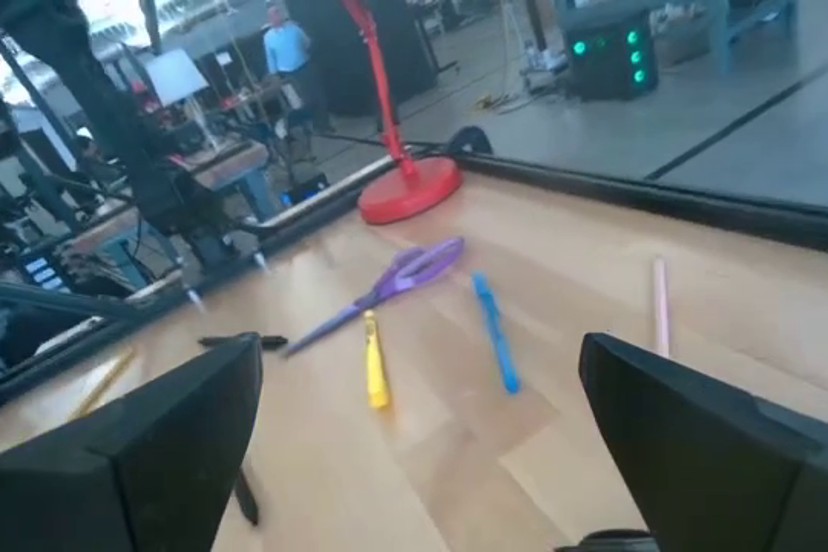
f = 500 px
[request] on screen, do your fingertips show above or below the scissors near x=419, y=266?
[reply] The fingertips appear below the scissors near x=419, y=266 in the 2D image.
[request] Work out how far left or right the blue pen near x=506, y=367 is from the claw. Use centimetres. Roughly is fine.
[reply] Just about 7 centimetres right.
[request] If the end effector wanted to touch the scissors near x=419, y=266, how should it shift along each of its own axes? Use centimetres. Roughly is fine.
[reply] It's 2 centimetres right, 11 centimetres down and 38 centimetres forward in the gripper's frame.
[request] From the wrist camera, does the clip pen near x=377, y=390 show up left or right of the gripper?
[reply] For the clip pen near x=377, y=390, it's left.
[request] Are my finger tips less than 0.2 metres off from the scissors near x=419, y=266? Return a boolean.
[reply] False
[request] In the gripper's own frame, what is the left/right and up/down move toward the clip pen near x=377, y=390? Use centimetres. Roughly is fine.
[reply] In the gripper frame, pointing the fingers straight at the clip pen near x=377, y=390 calls for a shift of 2 centimetres left and 14 centimetres down.
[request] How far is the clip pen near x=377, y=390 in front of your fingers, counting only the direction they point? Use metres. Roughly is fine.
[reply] The clip pen near x=377, y=390: 0.20 metres.
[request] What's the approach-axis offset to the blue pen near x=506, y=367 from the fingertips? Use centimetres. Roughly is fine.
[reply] It's 19 centimetres.
